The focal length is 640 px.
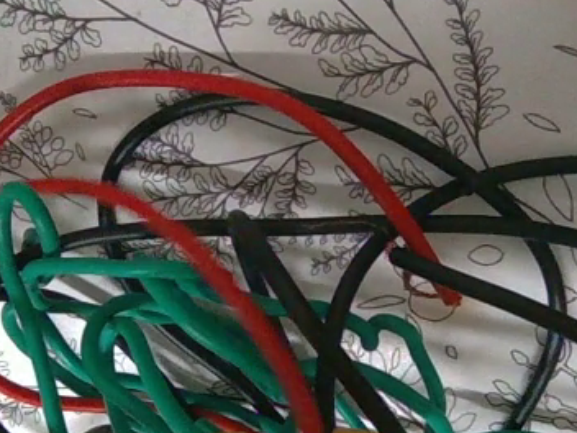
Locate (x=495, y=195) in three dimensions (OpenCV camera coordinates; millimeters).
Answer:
(37, -4, 113)

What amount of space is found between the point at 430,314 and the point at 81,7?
89 millimetres

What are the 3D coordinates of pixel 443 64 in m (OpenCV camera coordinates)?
(0.027, -0.026, 0.111)

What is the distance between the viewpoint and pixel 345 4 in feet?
0.364

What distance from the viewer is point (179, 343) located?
0.444 ft

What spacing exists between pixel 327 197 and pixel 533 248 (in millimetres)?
39

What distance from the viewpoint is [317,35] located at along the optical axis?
0.113m

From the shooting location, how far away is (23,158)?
0.431 ft

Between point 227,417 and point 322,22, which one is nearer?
point 322,22

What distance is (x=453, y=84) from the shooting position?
4.40 inches

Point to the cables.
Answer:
[245,319]

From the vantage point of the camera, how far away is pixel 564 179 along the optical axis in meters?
0.114

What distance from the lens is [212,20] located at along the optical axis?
11.6 cm

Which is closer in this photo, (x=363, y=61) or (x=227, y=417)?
(x=363, y=61)

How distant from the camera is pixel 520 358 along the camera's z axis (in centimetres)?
12.6

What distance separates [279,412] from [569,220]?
2.72 inches

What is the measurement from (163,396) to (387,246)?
5.3 cm
